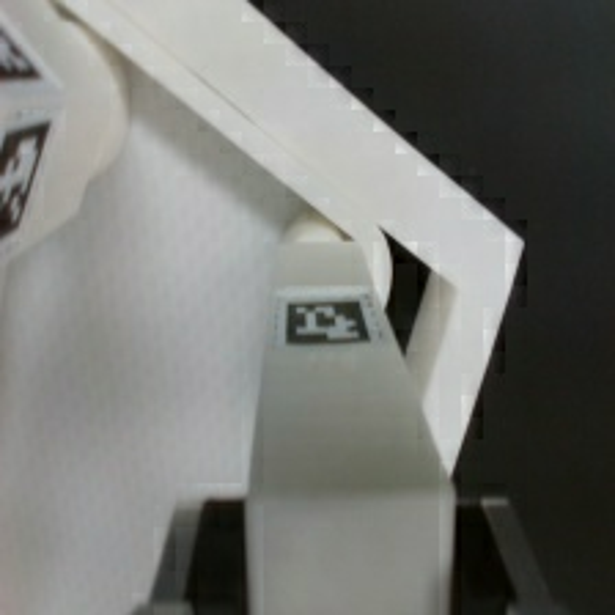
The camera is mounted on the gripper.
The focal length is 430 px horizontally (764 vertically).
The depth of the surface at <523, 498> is 225 millimetres.
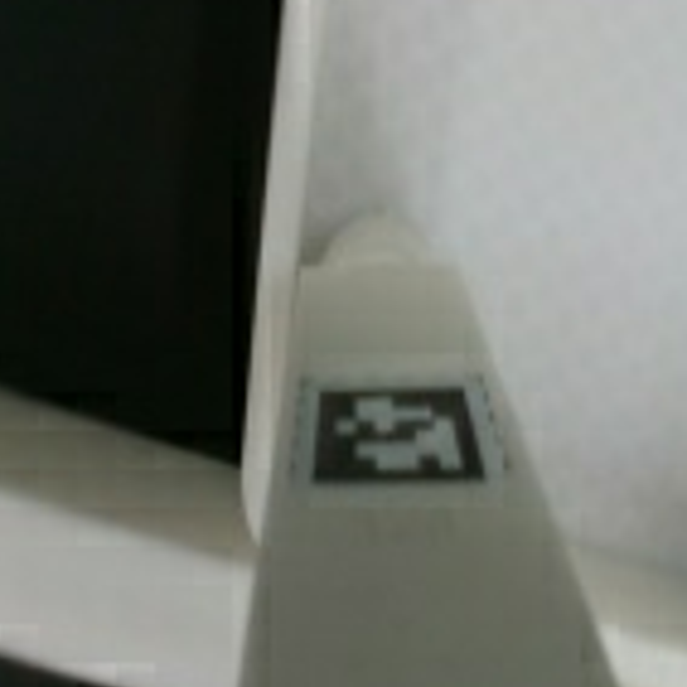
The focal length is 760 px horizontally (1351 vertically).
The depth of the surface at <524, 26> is 168 millimetres.
